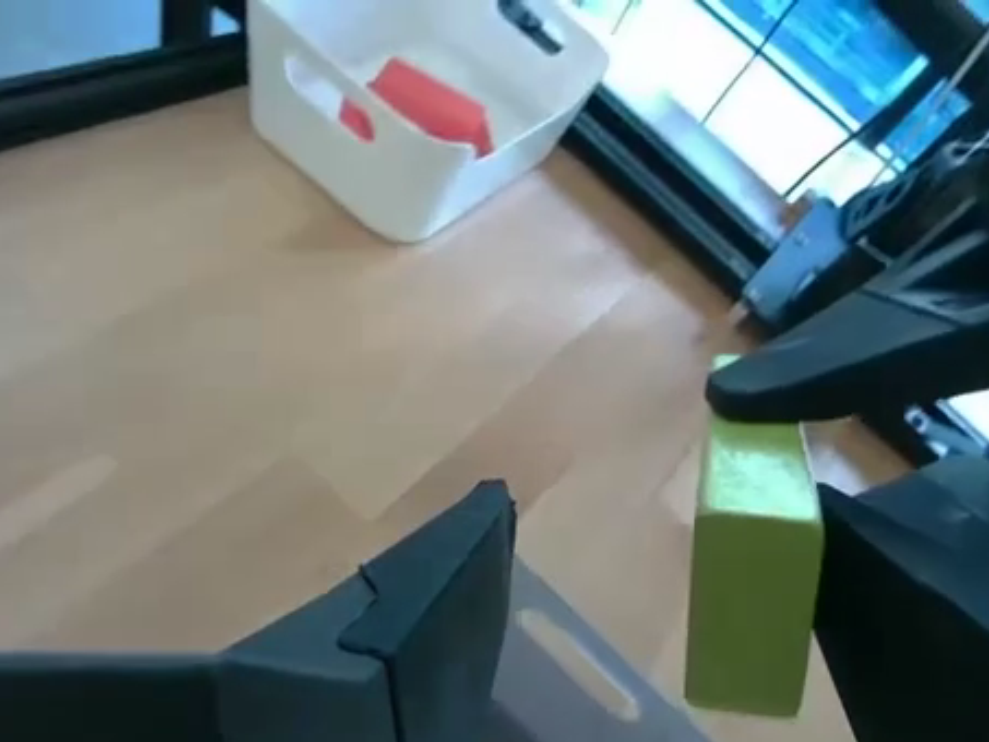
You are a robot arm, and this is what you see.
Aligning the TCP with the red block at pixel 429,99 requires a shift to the left.
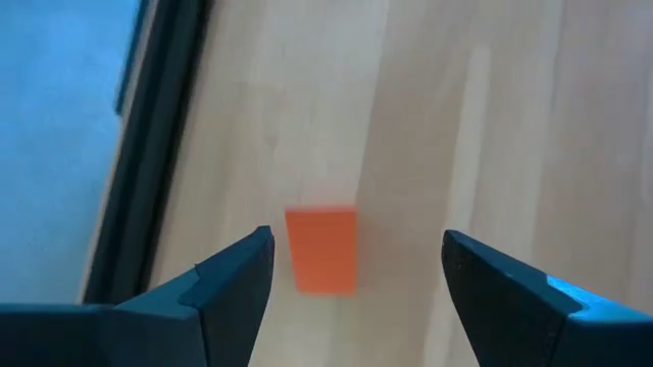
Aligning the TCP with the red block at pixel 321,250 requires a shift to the left.
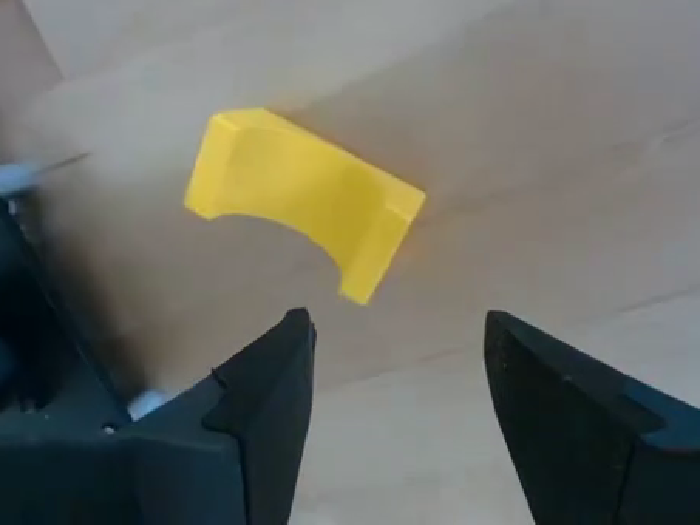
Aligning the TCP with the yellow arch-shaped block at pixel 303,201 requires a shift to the left.
